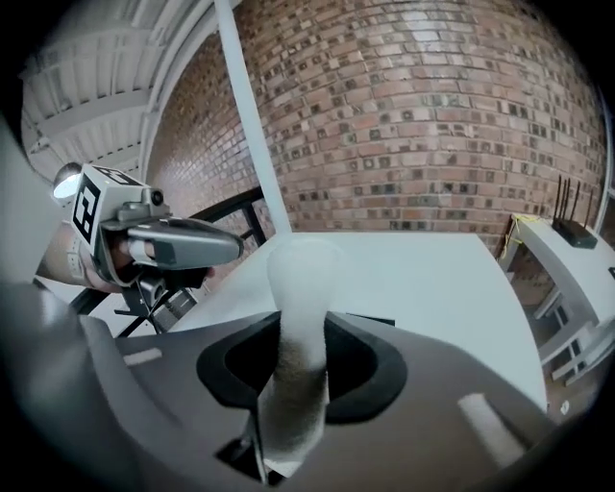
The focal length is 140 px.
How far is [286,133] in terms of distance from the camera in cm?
67.2

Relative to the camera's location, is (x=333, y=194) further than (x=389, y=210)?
Yes

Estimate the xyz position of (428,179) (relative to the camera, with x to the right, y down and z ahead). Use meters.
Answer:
(0.524, -0.271, 0.493)

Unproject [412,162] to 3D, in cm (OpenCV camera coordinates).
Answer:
(45.0, -33.7, 49.5)

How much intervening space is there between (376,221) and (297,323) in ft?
2.416

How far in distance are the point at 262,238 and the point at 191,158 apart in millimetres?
1266

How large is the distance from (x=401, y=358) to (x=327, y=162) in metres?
0.774

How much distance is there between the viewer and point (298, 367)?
8.3 cm

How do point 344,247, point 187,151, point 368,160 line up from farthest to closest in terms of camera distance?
point 187,151 > point 368,160 > point 344,247

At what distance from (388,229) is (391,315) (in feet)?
1.909

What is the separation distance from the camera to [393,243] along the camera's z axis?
0.406 m

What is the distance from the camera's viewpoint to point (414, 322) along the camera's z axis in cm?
19.6

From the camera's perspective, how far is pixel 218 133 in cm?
85.5

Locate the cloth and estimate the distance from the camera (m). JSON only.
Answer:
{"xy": [299, 316], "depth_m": 0.094}

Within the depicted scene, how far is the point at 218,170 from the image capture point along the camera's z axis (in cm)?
106.7

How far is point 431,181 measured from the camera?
487 millimetres

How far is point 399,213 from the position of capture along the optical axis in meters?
0.633

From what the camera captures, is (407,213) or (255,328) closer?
(255,328)
